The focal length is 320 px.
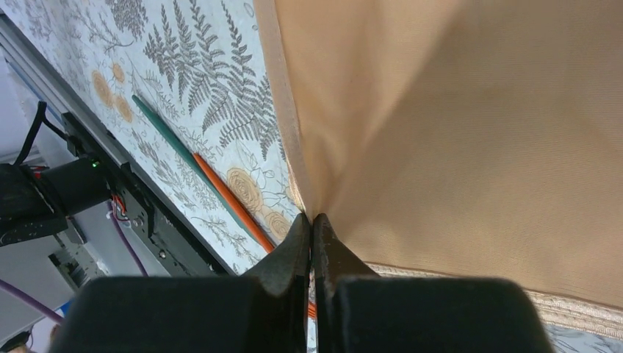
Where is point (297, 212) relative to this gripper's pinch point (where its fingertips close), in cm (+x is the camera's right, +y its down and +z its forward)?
(-1.1, 0.4, 7.1)

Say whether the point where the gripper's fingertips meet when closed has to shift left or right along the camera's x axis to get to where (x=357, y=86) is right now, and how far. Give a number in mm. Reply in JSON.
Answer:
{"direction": "right", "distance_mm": 22}

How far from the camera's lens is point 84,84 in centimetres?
35.9

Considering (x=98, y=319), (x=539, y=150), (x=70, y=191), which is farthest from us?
(x=70, y=191)

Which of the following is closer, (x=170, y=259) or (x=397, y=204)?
(x=397, y=204)

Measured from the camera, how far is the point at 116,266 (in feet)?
2.217

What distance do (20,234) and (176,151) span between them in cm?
21.9

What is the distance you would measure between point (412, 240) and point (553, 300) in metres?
0.067

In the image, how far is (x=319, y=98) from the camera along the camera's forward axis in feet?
0.577

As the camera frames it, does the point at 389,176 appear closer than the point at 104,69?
Yes

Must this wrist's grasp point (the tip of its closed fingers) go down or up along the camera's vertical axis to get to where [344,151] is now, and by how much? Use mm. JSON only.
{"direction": "up", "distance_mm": 34}

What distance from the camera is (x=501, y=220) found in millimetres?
141

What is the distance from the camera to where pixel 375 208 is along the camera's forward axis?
7.18 inches

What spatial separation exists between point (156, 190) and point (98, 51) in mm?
152

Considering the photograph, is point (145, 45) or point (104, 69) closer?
point (145, 45)

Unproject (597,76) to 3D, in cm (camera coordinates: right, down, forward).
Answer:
(9.1, -3.4, 10.2)

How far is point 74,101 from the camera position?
0.401m

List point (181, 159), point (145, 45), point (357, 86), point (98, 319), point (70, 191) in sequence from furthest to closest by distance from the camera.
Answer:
point (70, 191)
point (181, 159)
point (145, 45)
point (357, 86)
point (98, 319)

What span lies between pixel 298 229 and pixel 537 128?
9.7cm

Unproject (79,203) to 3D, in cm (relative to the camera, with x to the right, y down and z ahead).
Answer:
(-28.9, 2.8, 38.6)

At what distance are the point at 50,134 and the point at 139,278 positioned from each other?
0.672m

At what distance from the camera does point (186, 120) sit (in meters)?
0.257

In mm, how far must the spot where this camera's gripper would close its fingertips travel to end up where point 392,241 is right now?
62

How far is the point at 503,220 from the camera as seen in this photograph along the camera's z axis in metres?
0.141

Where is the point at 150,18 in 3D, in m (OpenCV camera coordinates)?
(-0.118, -0.117, 0.227)

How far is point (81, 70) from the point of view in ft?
1.136

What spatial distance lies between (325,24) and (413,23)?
0.152 feet
